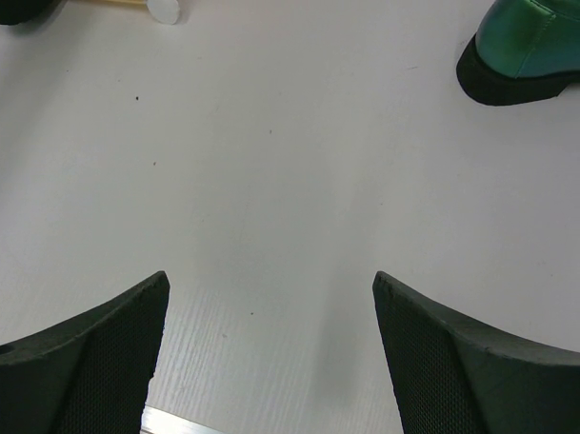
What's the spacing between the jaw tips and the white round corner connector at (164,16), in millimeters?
405 mm
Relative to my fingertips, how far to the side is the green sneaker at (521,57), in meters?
right by 0.211 m
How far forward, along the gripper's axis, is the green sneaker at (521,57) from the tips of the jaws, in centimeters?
22.8 cm
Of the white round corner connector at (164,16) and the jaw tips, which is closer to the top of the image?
the white round corner connector at (164,16)
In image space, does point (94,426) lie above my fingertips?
no
